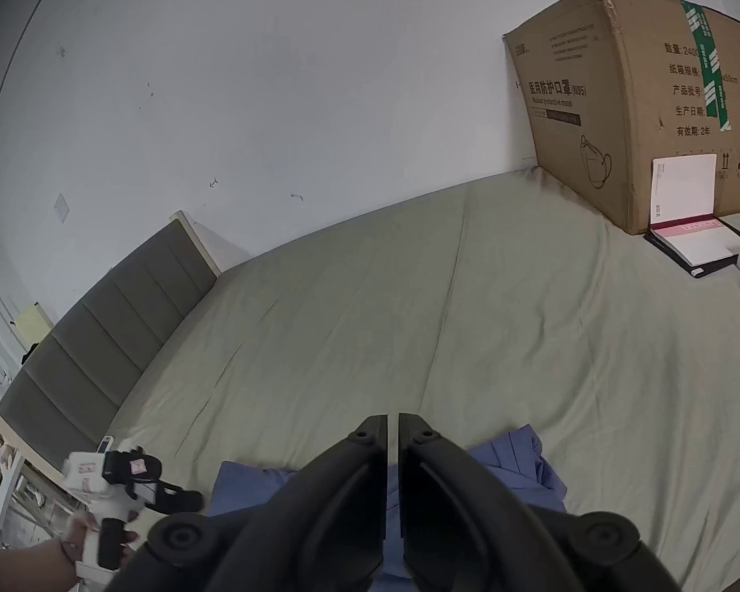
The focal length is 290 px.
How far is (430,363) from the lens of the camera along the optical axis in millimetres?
410

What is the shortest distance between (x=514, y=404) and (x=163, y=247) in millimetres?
1365

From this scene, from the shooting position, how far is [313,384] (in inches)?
18.56

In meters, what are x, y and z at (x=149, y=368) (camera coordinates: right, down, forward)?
(-0.805, 0.258, 0.853)

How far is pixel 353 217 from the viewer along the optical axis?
115.5 centimetres

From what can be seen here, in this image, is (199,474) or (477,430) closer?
(477,430)

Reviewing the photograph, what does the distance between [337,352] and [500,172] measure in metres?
0.895

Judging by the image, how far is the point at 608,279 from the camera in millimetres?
376

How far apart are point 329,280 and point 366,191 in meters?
0.485

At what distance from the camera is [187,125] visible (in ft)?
3.145

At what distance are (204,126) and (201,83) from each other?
0.189 metres

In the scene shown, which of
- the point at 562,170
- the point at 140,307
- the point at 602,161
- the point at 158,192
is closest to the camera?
the point at 602,161

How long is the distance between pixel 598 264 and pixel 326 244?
0.817 metres

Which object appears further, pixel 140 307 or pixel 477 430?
pixel 140 307

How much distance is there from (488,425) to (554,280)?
283 millimetres

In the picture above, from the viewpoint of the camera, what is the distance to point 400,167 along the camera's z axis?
100.4cm

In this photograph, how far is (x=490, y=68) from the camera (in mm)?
740

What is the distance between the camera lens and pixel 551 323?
0.369 metres

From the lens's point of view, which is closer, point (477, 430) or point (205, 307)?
point (477, 430)

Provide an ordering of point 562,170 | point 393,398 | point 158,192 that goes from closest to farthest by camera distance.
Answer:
point 393,398
point 562,170
point 158,192

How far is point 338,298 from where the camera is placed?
0.666 meters

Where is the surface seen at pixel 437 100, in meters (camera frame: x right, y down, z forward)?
(0.221, -0.669, 0.839)

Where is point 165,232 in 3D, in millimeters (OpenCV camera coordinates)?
(-922, -284, 1100)
